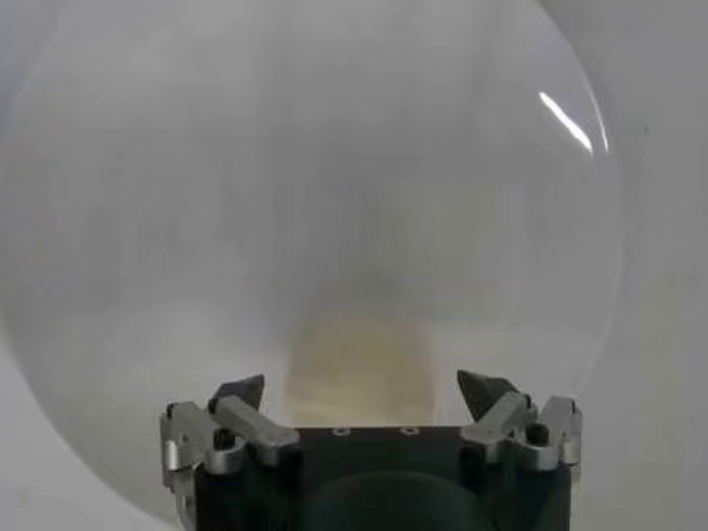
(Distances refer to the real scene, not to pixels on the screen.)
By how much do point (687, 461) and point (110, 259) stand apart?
391 millimetres

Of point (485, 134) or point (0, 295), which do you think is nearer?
point (0, 295)

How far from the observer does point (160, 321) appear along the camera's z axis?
228mm

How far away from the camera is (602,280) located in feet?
0.91

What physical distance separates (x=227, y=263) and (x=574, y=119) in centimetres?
20.0

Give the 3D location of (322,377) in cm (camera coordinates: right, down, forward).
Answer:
(-1.7, 6.0, 25.2)

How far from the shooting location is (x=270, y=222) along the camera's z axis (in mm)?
239

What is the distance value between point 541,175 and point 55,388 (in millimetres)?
269

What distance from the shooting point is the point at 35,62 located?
0.21 meters

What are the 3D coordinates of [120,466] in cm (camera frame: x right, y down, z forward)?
(-11.6, 9.9, 22.8)

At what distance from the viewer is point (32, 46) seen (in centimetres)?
21.1

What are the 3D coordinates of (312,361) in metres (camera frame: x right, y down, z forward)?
(-0.022, 0.051, 0.250)

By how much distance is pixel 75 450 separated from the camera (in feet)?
0.74

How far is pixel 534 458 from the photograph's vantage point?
149mm

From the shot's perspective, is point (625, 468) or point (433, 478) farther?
point (625, 468)

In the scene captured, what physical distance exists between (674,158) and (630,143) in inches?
1.37

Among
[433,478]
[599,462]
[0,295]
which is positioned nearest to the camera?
[433,478]

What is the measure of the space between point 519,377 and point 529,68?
17.1cm

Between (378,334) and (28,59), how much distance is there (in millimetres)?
212

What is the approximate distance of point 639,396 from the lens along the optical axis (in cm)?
31.5

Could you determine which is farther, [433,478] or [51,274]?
[51,274]

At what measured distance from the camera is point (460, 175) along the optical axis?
26.2 centimetres

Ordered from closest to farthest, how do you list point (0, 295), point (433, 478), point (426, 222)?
point (433, 478), point (0, 295), point (426, 222)
